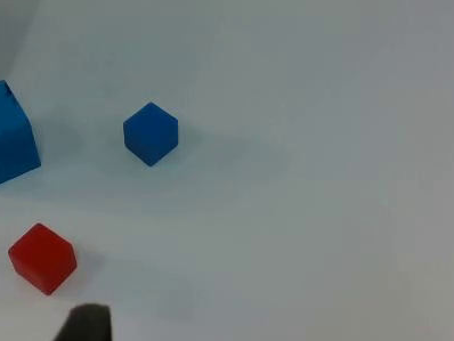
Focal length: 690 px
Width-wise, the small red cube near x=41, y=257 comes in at 1.5 inches.
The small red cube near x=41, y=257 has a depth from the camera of 17.0 inches.
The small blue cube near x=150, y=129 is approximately 1.5 inches in width.
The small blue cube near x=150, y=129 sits 19.5 inches from the camera.
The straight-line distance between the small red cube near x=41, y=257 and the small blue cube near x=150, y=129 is 4.9 inches.
